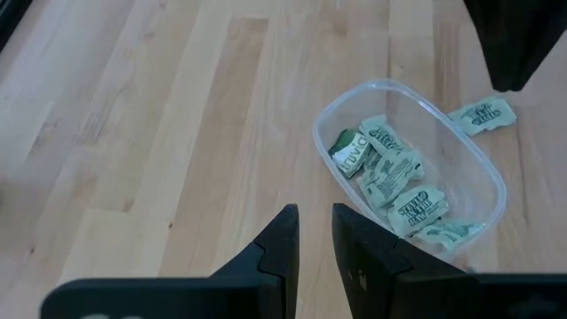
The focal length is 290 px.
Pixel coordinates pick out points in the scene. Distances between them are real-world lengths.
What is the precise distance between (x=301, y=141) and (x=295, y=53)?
0.352 ft

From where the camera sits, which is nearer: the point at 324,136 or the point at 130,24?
the point at 324,136

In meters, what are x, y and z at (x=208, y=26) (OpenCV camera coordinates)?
(-0.094, -0.166, 0.347)

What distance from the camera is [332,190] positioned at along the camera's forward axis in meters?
0.261

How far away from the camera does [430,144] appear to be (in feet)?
0.873

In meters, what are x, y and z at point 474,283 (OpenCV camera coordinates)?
(0.024, 0.016, 0.036)

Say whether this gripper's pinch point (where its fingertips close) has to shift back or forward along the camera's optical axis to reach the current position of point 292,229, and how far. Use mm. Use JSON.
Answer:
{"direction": "back", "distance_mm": 27}

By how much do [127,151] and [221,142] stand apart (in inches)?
4.02

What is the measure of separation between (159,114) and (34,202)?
0.153 m

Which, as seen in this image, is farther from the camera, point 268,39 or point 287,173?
point 268,39

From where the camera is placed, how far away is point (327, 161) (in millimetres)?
257

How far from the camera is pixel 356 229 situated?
0.081 meters

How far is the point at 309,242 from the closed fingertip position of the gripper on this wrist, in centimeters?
14.7

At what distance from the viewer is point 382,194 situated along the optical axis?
9.64 inches

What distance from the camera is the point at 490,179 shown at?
25.0 cm

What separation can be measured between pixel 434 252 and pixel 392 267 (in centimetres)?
20.4

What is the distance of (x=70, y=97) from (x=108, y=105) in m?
0.054

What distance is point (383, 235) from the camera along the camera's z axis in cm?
7.7

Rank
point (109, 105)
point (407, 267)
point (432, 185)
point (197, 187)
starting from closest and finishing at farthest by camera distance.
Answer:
point (407, 267)
point (432, 185)
point (197, 187)
point (109, 105)

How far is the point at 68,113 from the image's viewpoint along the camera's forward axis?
0.324 m

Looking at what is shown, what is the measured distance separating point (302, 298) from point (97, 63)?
35.3 cm

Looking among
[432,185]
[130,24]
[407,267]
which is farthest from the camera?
[130,24]

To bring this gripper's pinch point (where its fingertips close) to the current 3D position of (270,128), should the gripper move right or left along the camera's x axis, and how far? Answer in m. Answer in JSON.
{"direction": "left", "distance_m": 0.025}

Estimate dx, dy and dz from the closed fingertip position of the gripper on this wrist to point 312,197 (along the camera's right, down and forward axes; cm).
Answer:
(1.4, 1.2, 15.1)

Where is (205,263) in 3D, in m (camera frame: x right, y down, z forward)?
(-0.070, 0.088, 0.250)

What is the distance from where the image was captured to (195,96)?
313 mm

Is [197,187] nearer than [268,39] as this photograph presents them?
Yes
